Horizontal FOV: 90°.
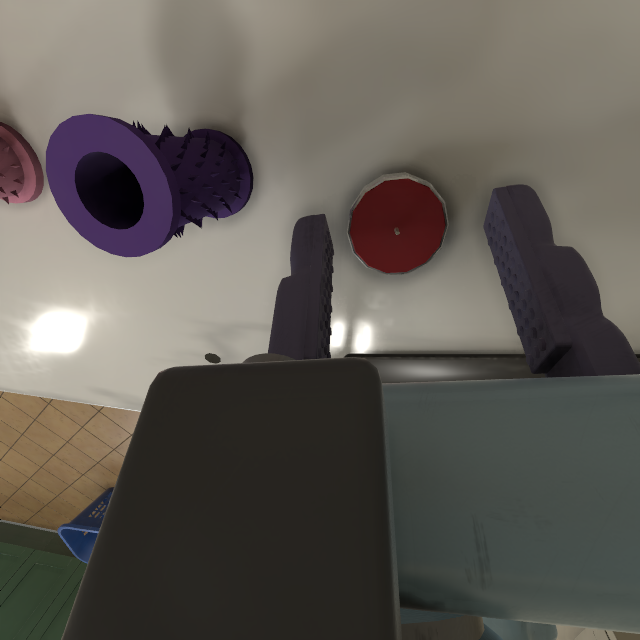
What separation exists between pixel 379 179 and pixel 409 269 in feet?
0.118

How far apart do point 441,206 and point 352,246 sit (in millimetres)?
35

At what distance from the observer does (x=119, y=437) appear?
1.681m

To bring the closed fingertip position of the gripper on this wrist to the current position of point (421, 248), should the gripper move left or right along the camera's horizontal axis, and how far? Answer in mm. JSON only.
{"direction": "right", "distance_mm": 35}

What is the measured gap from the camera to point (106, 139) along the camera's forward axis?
0.075 meters

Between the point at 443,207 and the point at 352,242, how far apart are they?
35 mm

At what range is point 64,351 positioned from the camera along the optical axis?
7.81 inches

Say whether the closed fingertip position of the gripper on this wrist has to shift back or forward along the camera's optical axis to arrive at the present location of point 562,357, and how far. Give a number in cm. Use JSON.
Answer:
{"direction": "back", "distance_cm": 4.3}

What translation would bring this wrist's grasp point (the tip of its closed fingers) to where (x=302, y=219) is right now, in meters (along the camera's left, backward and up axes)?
(0.010, 0.006, 0.002)

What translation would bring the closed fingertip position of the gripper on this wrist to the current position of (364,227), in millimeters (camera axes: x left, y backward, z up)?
(-13, -8, 3)

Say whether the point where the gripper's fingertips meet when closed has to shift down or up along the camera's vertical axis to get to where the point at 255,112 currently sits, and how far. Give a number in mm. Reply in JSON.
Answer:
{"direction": "up", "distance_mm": 48}

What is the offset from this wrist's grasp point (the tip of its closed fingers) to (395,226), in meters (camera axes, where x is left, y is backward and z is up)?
(-0.024, -0.006, 0.003)

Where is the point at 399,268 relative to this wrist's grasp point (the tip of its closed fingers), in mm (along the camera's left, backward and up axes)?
(-28, -13, -12)

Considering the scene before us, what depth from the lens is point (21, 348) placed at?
7.98 inches

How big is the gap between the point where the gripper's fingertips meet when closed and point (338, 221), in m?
0.025

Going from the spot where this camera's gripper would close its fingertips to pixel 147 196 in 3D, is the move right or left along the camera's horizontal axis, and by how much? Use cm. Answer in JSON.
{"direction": "left", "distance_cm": 4.8}

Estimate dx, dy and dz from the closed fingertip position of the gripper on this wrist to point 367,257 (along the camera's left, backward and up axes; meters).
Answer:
(-0.015, -0.013, -0.007)

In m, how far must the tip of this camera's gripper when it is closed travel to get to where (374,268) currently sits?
0.026

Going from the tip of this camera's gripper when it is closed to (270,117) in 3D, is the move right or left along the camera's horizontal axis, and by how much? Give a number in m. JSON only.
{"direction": "left", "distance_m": 0.023}

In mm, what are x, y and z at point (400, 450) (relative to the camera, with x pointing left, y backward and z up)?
(-13, -51, -21)
